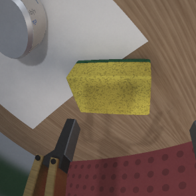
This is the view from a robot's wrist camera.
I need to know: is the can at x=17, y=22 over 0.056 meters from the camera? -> Yes.
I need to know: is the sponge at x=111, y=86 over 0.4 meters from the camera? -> No.
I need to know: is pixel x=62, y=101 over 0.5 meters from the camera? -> No.
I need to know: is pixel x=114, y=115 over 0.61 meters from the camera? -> No.
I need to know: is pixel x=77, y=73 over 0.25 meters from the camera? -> No.
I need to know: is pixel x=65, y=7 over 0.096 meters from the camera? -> Yes.
